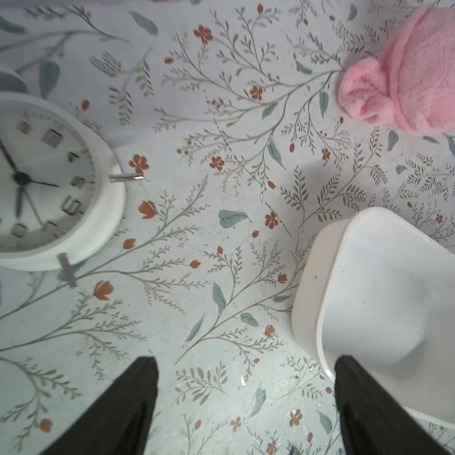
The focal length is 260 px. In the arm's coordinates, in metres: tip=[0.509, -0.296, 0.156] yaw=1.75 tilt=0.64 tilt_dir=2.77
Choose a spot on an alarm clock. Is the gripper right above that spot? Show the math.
Alarm clock: pixel (10, 190)
Where the gripper would land: (192, 296)
Gap right in the image ≈ -0.117 m
Gap up in the image ≈ 0.075 m
Image right, in the arm's axes = (cos(yaw), sin(yaw)) = (cos(1.75), sin(1.75)) = (-0.178, 0.984)
Image up, in the arm's axes = (-sin(yaw), cos(yaw)) = (-0.984, -0.178)
Move = gap right * image right + gap up * image up = -0.117 * (-0.178, 0.984) + 0.075 * (-0.984, -0.178) = (-0.053, -0.128) m
Target = tip + move = (0.509, -0.296) + (-0.053, -0.128) = (0.456, -0.424) m
Distance to move = sqrt((-0.053)^2 + (-0.128)^2) = 0.139 m
Lined up (within 0.02 m)? 0.139 >= 0.02, so no
